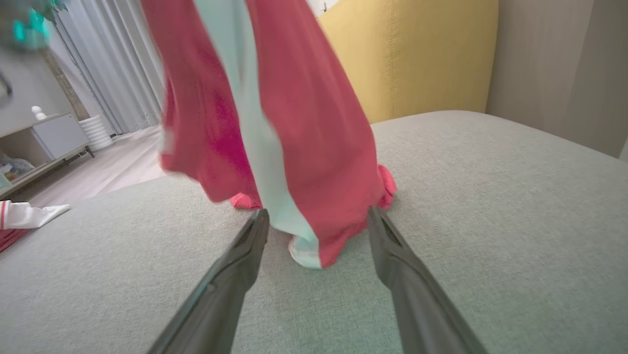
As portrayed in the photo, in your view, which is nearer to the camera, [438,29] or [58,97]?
[438,29]

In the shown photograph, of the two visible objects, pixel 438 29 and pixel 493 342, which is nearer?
pixel 493 342

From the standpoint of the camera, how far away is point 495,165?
289mm

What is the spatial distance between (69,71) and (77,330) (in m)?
4.206

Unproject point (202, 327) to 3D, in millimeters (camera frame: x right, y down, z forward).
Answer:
(-29, 34, 63)

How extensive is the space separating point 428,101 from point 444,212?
1.601 ft

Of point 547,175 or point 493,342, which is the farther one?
point 547,175

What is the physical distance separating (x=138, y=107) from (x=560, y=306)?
434.7cm

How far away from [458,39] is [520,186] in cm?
48.8

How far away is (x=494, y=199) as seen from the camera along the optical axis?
241 mm

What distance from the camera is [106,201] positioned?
1.396ft

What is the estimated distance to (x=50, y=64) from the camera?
238.4 cm

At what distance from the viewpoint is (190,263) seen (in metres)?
0.244

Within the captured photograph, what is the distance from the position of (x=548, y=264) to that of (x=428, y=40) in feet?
1.844

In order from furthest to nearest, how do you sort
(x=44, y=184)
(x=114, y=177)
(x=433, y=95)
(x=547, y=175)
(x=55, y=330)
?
(x=44, y=184) > (x=114, y=177) > (x=433, y=95) > (x=547, y=175) > (x=55, y=330)

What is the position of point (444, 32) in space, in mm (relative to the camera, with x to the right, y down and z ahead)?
(300, -378, 546)

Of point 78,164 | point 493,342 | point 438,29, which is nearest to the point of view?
point 493,342

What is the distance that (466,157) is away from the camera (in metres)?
0.313

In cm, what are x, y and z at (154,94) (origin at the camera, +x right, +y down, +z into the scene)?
(-222.5, -142.2, 331.0)

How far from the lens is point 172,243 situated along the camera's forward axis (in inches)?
10.80

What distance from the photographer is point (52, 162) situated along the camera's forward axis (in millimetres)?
2049

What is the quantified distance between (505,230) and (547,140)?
0.218 meters

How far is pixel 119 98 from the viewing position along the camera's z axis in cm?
324.6
